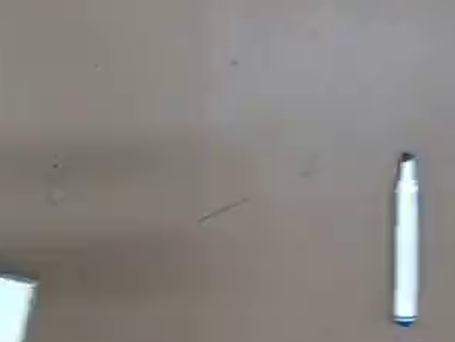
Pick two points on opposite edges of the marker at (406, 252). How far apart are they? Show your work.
Actual size ≈ 13.5 cm
Edge pixels: (405, 324), (408, 154)
Apparent size = √((408 − 405)² + (324 − 154)²) = 170 px
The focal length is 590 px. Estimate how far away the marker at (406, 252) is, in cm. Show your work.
Depth = focal length × actual size ÷ apparent size = 590 × 13.5 ÷ 170 = 46.9 cm
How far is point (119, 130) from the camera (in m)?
0.447
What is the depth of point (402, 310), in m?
0.467
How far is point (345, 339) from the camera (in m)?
0.472
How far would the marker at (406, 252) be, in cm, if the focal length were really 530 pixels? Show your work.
Depth = focal length × actual size ÷ apparent size = 530 × 13.5 ÷ 170 = 42.1 cm
